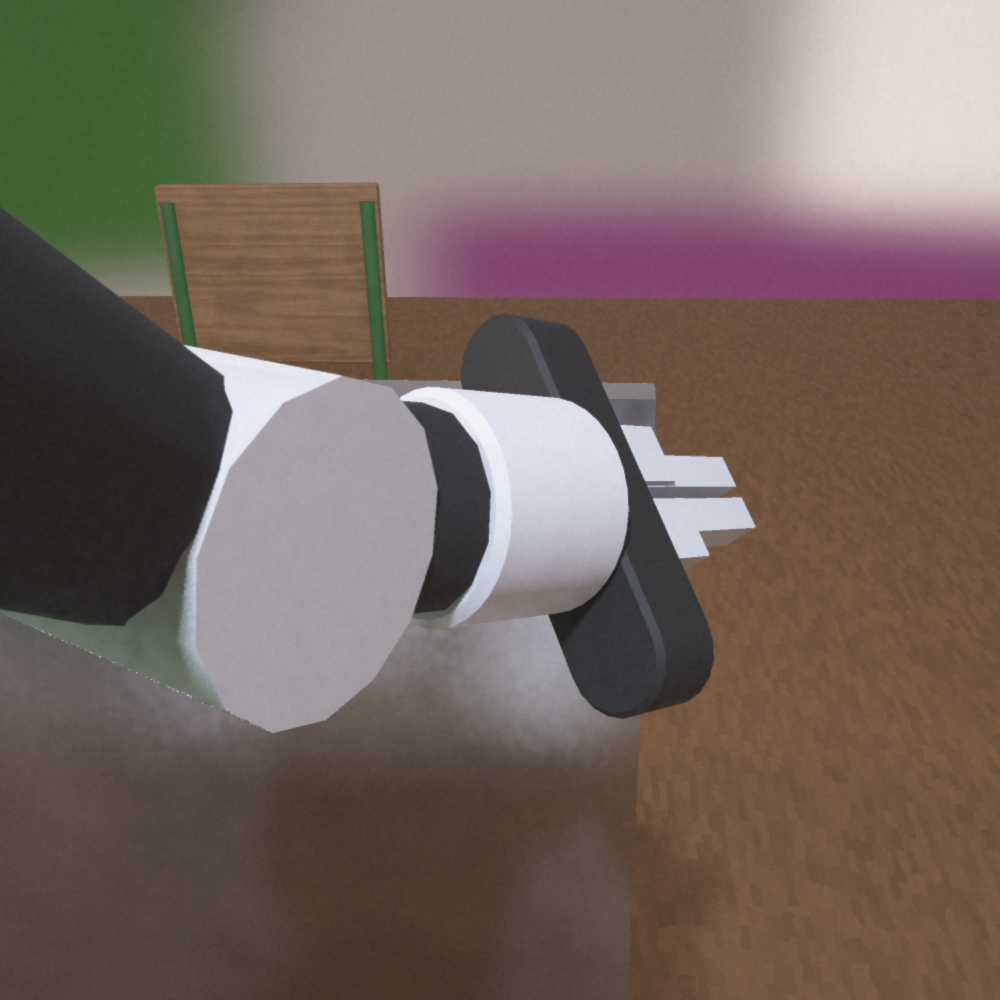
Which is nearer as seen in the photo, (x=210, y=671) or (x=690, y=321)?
(x=210, y=671)

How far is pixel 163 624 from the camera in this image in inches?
7.58

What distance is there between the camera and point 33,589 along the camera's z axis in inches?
6.49

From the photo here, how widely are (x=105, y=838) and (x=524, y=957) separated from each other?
0.240m

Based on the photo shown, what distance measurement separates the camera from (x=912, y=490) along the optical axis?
254.2 centimetres

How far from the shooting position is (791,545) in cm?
229.2

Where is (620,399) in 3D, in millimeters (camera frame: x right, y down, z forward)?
(49, -41, 401)

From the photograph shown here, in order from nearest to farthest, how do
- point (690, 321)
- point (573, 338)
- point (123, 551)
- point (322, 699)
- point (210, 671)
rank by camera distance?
point (123, 551) < point (210, 671) < point (322, 699) < point (573, 338) < point (690, 321)

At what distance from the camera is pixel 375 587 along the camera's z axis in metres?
0.236

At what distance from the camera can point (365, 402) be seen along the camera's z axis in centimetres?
21.8

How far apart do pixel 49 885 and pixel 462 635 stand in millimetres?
304

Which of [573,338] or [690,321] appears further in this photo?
[690,321]

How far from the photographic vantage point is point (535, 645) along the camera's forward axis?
0.457 meters

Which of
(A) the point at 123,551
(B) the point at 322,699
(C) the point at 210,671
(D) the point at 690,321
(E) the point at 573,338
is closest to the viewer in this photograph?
(A) the point at 123,551

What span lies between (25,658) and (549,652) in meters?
0.262

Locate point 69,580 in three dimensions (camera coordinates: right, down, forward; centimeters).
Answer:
(-7.3, 1.4, 16.7)

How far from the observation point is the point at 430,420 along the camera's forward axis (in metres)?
0.268

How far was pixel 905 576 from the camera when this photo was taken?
2.154 m

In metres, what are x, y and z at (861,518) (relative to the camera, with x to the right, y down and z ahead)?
(0.882, 0.045, 2.407)

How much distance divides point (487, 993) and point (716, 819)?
1029 millimetres

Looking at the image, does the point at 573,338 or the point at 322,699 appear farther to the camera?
the point at 573,338

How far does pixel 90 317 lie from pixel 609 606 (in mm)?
196

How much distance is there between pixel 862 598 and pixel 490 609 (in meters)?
1.960
